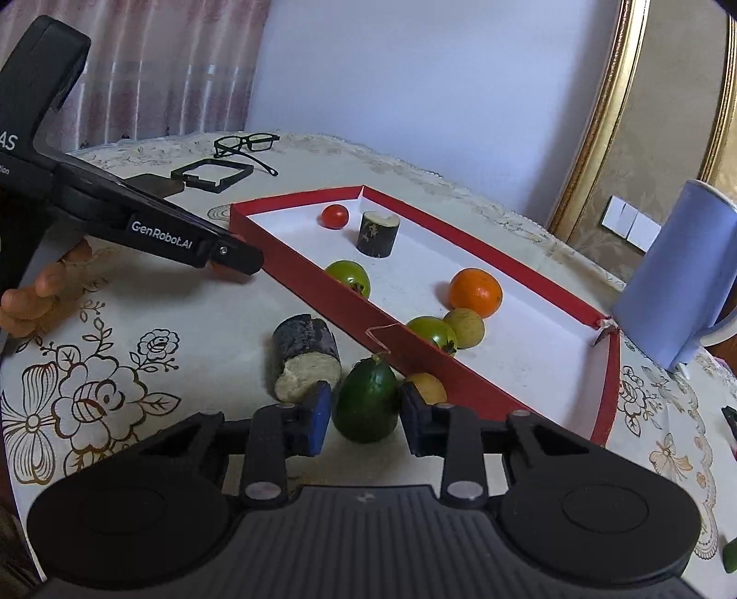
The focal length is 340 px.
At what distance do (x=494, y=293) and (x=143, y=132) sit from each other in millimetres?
1196

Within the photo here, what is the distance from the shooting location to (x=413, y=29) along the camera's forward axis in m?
0.819

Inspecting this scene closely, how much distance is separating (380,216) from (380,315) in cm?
14.9

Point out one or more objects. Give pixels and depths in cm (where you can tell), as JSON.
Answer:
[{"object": "small yellow fruit", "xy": [426, 386]}, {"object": "dark green oval fruit", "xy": [366, 401], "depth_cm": 13.3}, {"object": "worktop", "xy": [138, 350], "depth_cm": 16.6}, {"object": "dark-skinned cut chunk", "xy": [304, 357], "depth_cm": 13.9}]

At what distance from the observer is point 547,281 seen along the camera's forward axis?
0.301m

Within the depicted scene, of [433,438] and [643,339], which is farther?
[643,339]

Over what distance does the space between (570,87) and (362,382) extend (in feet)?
3.417

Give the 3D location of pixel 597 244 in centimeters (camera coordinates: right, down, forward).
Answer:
(63.4, -17.2, 77.2)

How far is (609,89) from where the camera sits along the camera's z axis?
57.4cm

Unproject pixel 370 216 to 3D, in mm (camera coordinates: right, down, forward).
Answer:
(5, -82, 305)

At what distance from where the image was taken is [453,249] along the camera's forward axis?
34.8 centimetres

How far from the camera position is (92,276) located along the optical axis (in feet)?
0.649

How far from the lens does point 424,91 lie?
90.6 centimetres

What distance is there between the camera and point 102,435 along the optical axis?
0.390 ft

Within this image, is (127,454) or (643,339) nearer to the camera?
(127,454)

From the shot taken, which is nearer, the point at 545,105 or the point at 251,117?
the point at 545,105

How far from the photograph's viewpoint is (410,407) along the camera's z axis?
0.110 m

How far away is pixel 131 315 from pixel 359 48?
1155 millimetres
